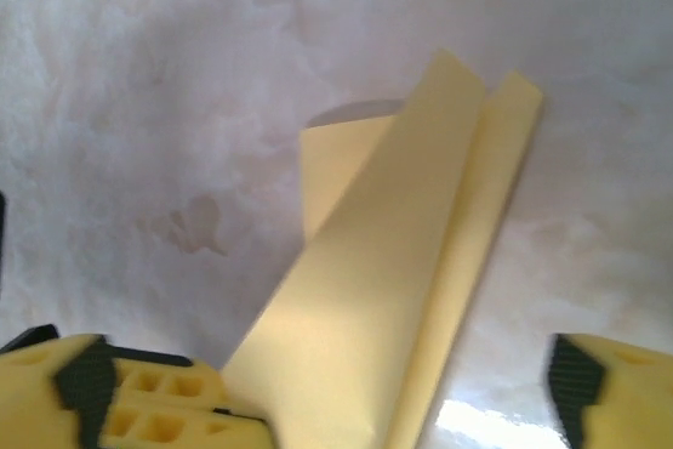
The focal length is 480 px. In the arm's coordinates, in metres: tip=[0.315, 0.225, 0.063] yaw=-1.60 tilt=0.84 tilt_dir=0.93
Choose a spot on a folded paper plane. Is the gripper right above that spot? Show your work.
Folded paper plane: at (391, 270)
Where the gripper would land: (457, 304)
Offset right in the image: about -0.009 m
Offset up in the image: about 0.011 m
Image right, in the arm's axes = (cos(yaw), sin(yaw)) = (cos(-1.60), sin(-1.60)) = (-0.029, -1.000)
Image up, in the arm's axes = (-sin(yaw), cos(yaw)) = (1.000, -0.029)
Move = offset right * image right + offset up * image up = -0.009 * (-0.029, -1.000) + 0.011 * (1.000, -0.029) = (0.011, 0.009) m
New position = tip + move = (0.315, 0.225) + (0.011, 0.009) = (0.326, 0.234) m
Distance to move = sqrt(0.011^2 + 0.009^2) = 0.014 m
Lined up (within 0.02 m)? 0.014 < 0.02, so yes
